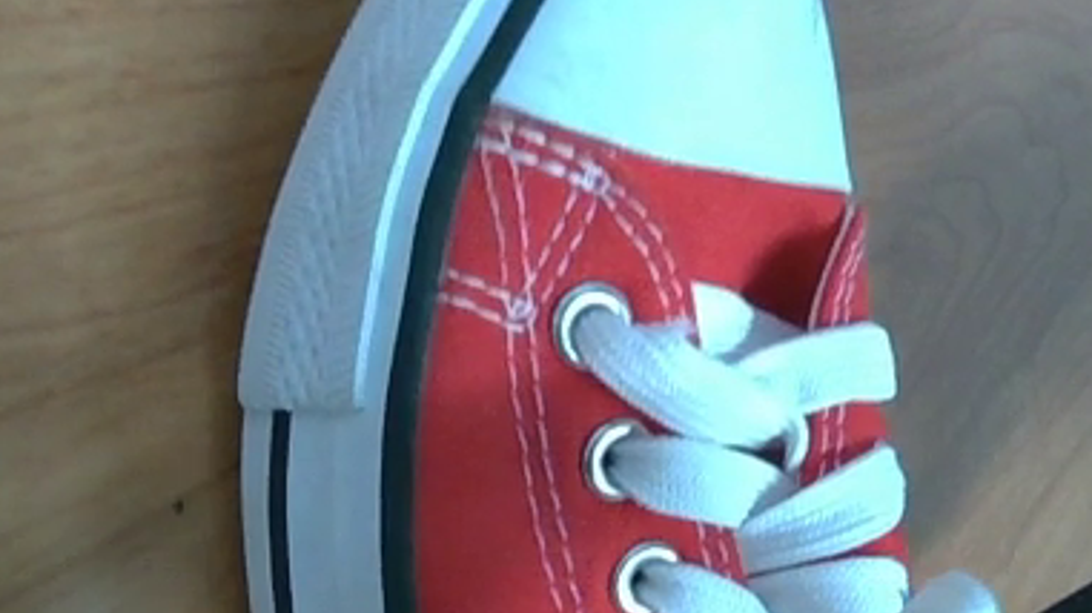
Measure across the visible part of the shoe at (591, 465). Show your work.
True size ≈ 8.2 cm
Edges: (244, 498), (884, 439)
Size in pixels = √((884 - 244)² + (498 - 439)²) = 643 px
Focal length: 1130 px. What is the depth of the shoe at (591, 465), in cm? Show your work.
Distance = focal length · true size / size in pixels = 1130 · 8.2 / 643 = 14.4 cm
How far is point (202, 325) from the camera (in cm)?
13.2
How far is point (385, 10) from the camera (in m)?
0.129
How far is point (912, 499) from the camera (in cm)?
26.2
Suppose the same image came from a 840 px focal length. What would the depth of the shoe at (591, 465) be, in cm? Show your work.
Distance = focal length · true size / size in pixels = 840 · 8.2 / 643 = 10.7 cm
